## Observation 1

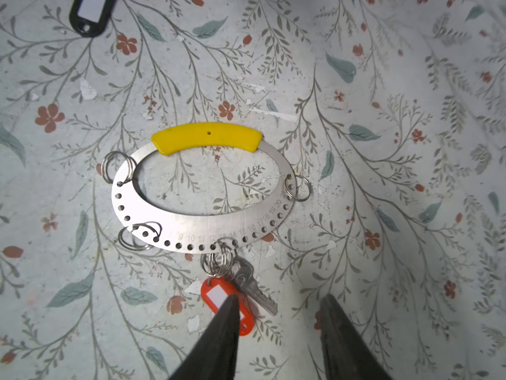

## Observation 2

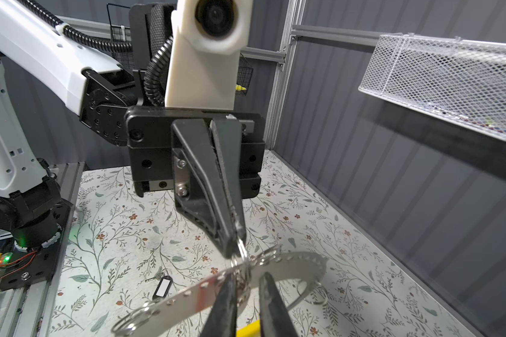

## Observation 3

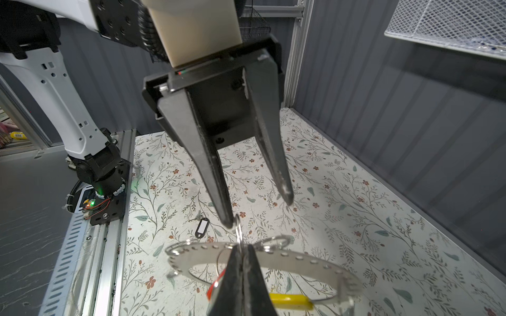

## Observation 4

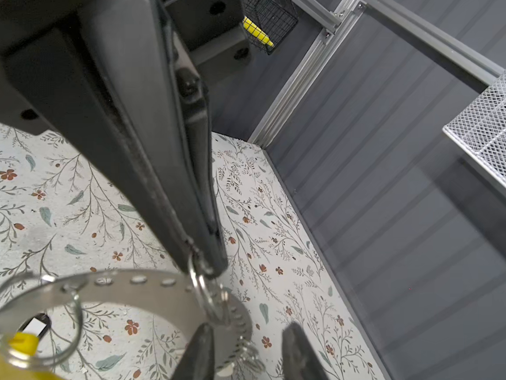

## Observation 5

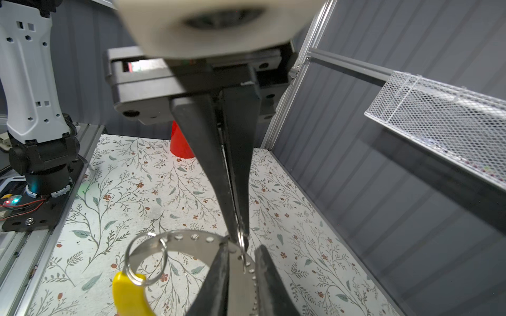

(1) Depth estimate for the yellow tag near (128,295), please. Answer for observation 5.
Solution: That's 4.2in.
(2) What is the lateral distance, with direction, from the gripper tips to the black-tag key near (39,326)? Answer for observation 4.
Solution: Probably 8.5in to the left.
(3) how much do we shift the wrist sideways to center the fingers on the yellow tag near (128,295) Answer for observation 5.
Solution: Should be 2.7in to the left.
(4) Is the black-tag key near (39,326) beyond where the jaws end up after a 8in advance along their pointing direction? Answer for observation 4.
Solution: No.
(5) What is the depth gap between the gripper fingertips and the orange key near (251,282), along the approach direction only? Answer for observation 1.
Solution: Looks like 2.2in.
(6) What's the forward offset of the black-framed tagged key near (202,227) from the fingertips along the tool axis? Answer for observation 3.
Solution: 9.7in along the approach axis.
